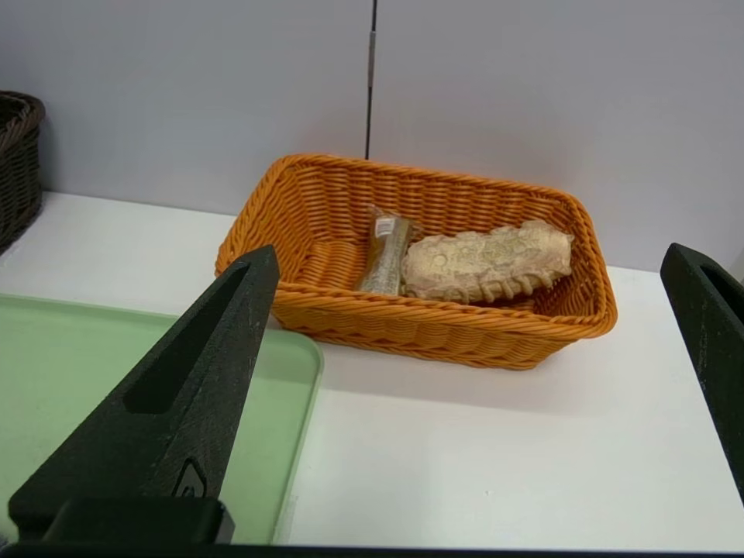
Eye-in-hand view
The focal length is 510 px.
What is the distance between the camera and the orange basket? Round it. Don't use digits.
Answer:
Thirty-seven centimetres.
real length of the orange basket? Round it. Don't use digits.
Answer:
Twenty-nine centimetres.
The desk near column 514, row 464 from the orange basket near column 421, row 325, distance? Round it. Don't use digits.
Answer:
Twelve centimetres.
